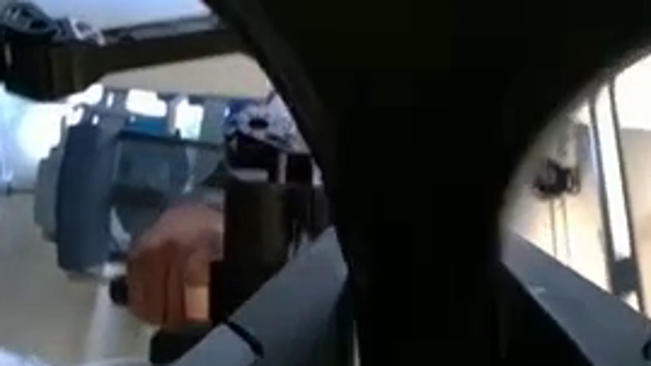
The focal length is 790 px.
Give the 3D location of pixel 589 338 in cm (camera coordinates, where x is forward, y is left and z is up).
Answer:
(7.3, -2.4, -1.4)

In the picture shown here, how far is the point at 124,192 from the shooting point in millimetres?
2999

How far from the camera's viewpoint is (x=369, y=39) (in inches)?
3.19

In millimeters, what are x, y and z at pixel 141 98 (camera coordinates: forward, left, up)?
(3176, 745, 348)

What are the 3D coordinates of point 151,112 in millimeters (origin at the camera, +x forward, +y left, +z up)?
(3129, 694, 284)

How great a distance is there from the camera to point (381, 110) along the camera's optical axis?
82 millimetres

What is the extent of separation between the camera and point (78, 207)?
2677 millimetres

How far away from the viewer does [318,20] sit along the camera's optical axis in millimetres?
82

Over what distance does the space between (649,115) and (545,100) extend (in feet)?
11.304

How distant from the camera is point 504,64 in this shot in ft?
0.259

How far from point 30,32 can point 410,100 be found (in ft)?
2.514

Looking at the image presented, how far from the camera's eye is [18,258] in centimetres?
294.6

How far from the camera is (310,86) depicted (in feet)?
0.274

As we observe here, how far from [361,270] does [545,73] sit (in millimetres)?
28

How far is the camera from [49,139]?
3032 mm
